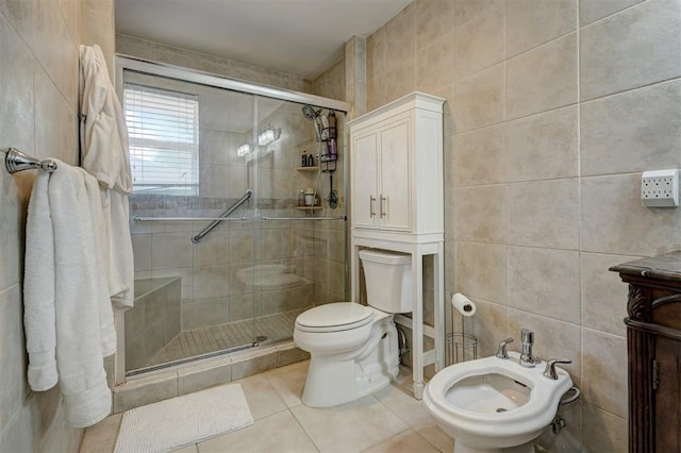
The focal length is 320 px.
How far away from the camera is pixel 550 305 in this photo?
4.56ft

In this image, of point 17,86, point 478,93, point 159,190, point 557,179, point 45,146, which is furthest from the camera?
point 159,190

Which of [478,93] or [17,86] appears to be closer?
[17,86]

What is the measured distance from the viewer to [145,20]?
2.26 metres

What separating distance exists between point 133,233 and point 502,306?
2255 millimetres

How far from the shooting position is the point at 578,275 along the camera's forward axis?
129cm

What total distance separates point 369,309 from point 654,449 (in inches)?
53.5

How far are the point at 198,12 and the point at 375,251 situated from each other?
78.2 inches

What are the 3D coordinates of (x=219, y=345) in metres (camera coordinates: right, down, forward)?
(-0.87, 0.85, 2.32)

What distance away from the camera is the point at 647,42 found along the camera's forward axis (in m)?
1.10

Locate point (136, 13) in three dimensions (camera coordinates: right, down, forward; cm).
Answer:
(-137, -143, 217)

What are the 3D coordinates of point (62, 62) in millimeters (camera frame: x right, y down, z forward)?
(-1059, -625, 1229)

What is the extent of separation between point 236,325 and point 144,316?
0.64 metres

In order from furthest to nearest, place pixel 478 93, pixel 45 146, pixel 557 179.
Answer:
pixel 478 93, pixel 557 179, pixel 45 146

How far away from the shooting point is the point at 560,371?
4.32 ft

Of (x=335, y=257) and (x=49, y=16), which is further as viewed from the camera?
(x=335, y=257)

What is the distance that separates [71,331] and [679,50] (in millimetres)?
2022

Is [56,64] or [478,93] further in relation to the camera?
[478,93]

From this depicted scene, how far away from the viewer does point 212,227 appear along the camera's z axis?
2553 millimetres

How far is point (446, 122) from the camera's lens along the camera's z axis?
1.84 m

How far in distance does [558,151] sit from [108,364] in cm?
243

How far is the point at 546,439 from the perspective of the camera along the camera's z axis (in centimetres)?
142

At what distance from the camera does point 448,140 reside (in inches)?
72.1
